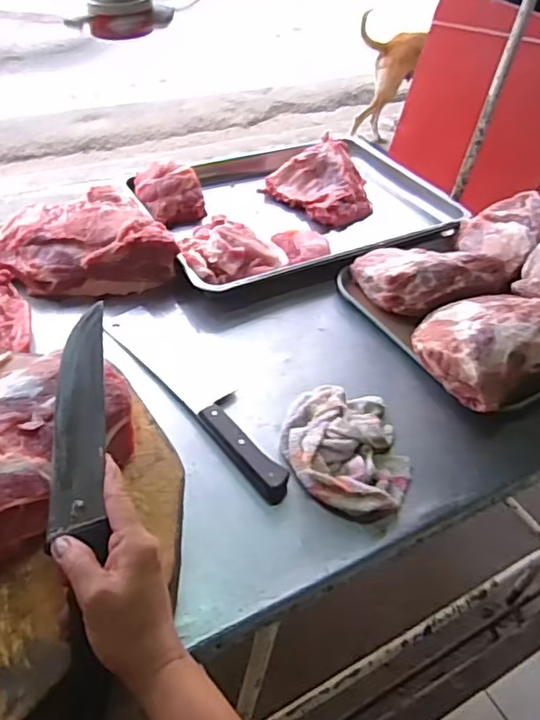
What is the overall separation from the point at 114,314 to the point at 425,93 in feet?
5.093

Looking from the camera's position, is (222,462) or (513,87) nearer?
(222,462)

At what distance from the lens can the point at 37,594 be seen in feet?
1.602

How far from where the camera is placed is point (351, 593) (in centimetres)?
143.1

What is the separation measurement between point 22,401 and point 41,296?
0.391m

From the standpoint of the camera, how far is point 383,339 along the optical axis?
90.6cm

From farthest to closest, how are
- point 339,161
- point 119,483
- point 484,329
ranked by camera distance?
point 339,161 → point 484,329 → point 119,483

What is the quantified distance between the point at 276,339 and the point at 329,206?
1.107 feet

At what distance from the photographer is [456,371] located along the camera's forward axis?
2.601ft

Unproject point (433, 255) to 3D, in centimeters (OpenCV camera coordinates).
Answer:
(25.7, -17.4, 96.2)

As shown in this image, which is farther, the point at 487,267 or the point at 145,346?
the point at 487,267

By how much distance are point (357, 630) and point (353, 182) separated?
37.85 inches

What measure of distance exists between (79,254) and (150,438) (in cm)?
38.4

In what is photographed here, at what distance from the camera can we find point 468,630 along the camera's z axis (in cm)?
142.5

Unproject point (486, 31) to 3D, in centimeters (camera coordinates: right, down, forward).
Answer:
(64.1, -98.5, 171.2)

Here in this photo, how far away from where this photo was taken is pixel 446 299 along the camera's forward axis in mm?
921

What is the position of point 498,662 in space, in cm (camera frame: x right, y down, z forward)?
(43.3, 57.3, 130.7)

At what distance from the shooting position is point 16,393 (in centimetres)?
52.8

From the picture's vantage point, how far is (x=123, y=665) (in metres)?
0.432

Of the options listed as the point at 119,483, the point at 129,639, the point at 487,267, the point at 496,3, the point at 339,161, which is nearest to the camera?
the point at 129,639

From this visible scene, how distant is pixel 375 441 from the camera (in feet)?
2.486

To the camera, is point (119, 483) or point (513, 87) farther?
point (513, 87)

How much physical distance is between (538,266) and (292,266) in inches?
15.32
